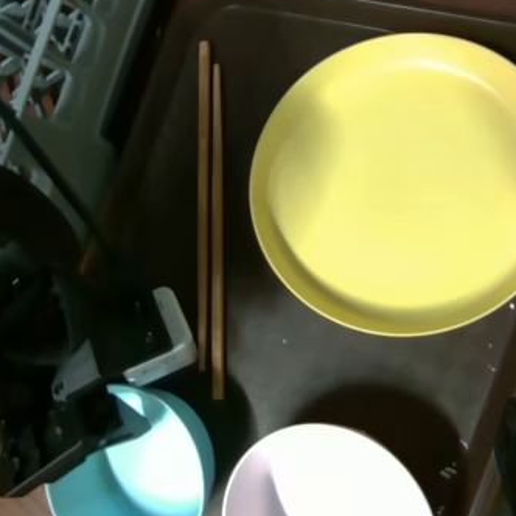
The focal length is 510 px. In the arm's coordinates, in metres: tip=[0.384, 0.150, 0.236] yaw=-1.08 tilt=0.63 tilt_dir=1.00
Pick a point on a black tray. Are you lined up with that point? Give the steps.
Black tray: pixel (412, 389)
Spot straight below the gripper: (368, 348)
Error right in the picture ~ 0.026 m
Error up in the picture ~ -0.024 m
Picture right, in the arm's axes = (cos(yaw), sin(yaw)) = (cos(-1.08), sin(-1.08)) = (0.471, -0.882)
Picture up, in the arm's axes = (-sin(yaw), cos(yaw)) = (0.882, 0.471)
Move = error right * picture right + error up * picture up = 0.026 * (0.471, -0.882) + (-0.024) * (0.882, 0.471) = (-0.009, -0.034) m
New position = tip + move = (0.384, 0.150) + (-0.009, -0.034) = (0.375, 0.116) m
Length of the move = sqrt((-0.009)**2 + (-0.034)**2) = 0.035 m
Lined up (within 0.02 m)? 0.035 >= 0.02, so no
